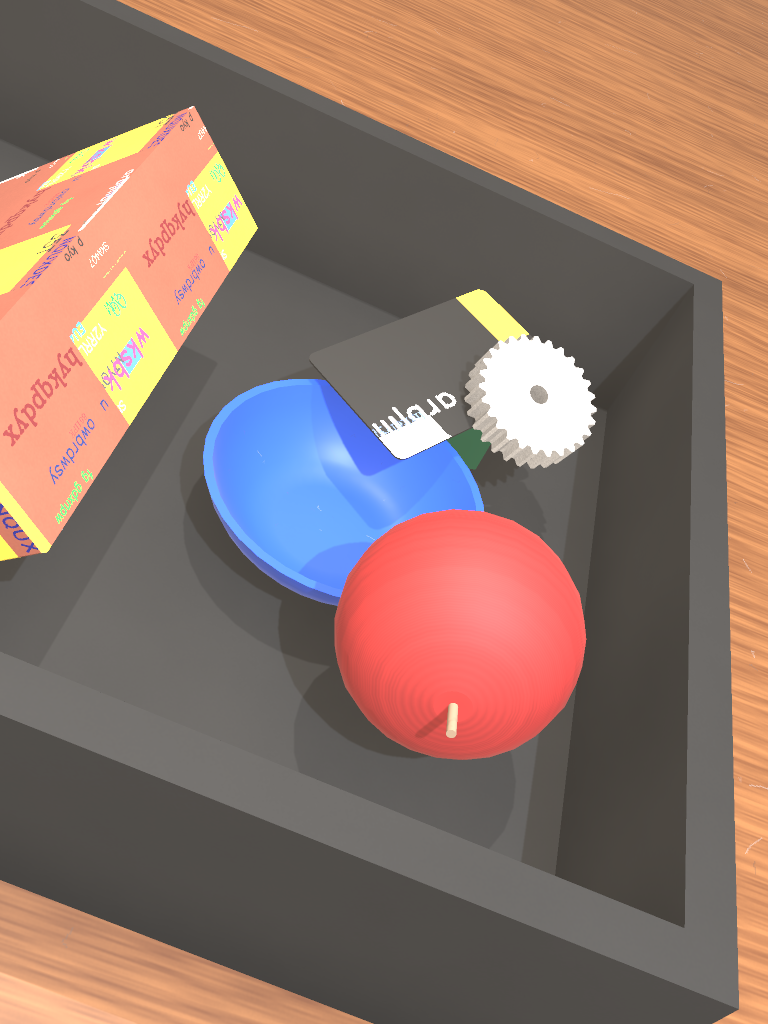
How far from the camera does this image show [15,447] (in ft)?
0.80

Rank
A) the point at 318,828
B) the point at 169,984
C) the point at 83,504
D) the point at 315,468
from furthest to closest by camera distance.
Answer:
the point at 315,468
the point at 83,504
the point at 169,984
the point at 318,828

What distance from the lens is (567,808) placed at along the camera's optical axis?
32.1 centimetres

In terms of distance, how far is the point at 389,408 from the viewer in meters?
0.36

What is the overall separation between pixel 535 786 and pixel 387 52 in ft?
1.61

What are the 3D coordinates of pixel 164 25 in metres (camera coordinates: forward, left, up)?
(0.412, 0.086, 0.190)

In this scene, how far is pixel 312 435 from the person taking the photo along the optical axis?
378 mm

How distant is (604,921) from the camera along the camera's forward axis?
8.72 inches

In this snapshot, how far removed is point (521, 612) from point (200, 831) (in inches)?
3.66

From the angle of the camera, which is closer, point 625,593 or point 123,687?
point 123,687

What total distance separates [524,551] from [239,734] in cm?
10.0

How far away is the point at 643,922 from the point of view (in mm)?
225

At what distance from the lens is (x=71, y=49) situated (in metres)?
0.42

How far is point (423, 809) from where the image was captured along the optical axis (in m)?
0.31

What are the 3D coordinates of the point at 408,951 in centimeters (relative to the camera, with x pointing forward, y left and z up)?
(23.5, -0.5, -9.8)

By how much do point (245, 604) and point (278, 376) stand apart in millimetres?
113

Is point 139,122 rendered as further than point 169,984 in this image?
Yes
